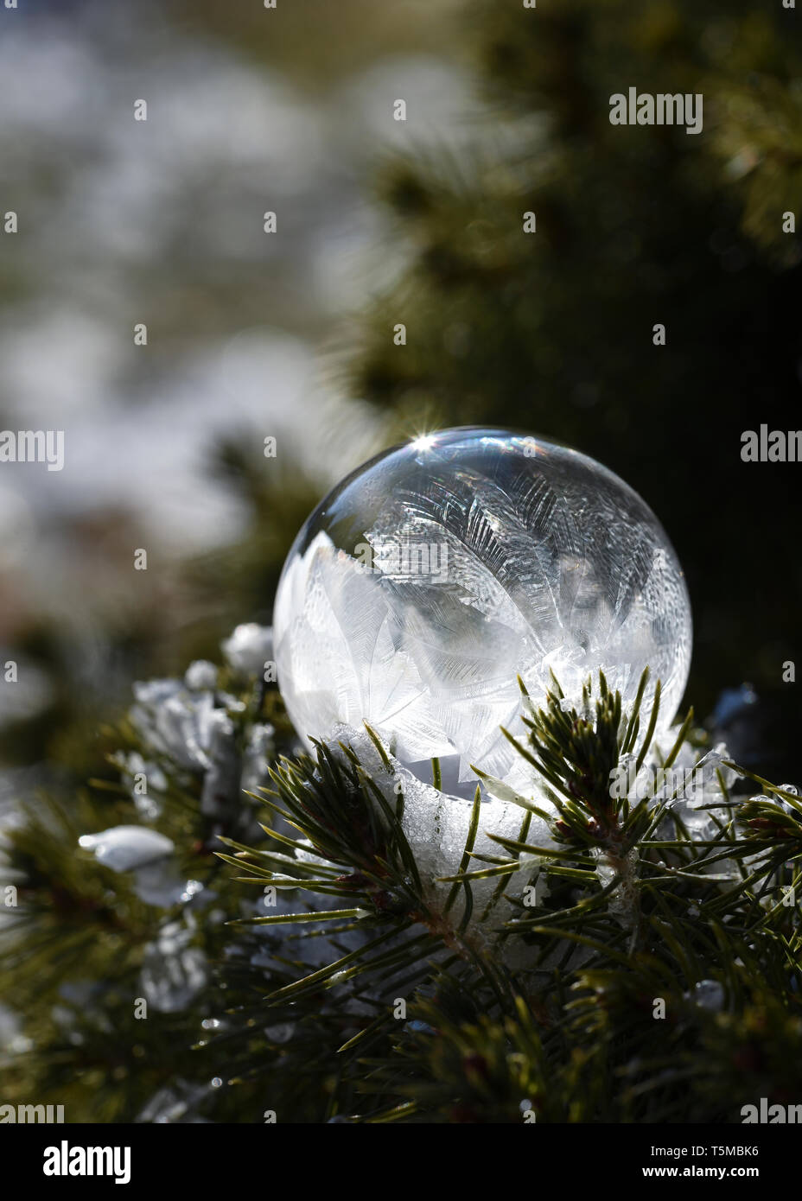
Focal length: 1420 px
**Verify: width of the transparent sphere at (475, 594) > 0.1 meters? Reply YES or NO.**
NO

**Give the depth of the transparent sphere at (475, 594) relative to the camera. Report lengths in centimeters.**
approximately 22.0 centimeters

